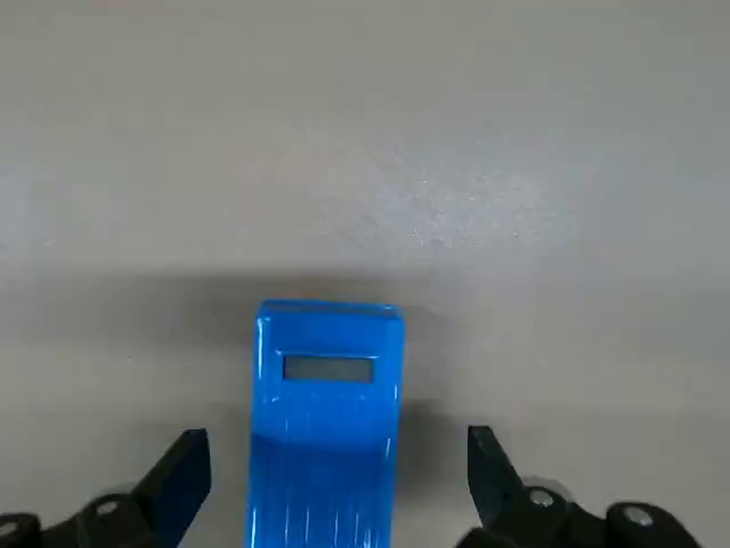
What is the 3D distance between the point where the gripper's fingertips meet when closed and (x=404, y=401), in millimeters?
36

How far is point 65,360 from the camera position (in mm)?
181

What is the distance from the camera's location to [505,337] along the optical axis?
0.18 m

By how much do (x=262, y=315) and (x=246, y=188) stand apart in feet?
0.19

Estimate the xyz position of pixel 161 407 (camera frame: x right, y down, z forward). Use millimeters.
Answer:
(-85, 54, 182)

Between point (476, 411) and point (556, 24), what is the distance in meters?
0.16

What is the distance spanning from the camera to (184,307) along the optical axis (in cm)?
18.0

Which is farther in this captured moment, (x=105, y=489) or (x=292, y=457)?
(x=105, y=489)

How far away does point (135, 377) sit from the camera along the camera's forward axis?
18.1 centimetres

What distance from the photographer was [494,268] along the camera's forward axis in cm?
18.0

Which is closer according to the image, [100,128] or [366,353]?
[366,353]

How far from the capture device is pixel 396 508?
0.18 m

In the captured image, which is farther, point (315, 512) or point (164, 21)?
point (164, 21)

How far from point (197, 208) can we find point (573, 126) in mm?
155

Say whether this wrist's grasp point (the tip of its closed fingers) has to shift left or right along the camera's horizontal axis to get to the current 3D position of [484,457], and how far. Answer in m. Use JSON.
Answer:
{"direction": "right", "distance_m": 0.040}

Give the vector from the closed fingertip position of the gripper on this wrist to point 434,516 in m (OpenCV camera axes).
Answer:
(0.037, 0.046, 0.028)

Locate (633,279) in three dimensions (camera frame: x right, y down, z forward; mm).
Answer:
(109, 1, 180)

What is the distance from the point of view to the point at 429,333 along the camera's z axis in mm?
181

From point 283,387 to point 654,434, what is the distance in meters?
0.15

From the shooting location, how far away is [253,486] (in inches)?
5.85

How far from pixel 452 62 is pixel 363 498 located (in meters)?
0.17

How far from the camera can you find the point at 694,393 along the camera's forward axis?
18.2 centimetres

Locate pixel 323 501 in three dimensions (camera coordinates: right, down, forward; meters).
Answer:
(-0.015, 0.077, 0.150)

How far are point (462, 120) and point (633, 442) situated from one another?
0.15 m

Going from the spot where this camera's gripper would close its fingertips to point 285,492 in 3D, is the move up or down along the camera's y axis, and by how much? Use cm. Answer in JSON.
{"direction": "down", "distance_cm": 1.9}
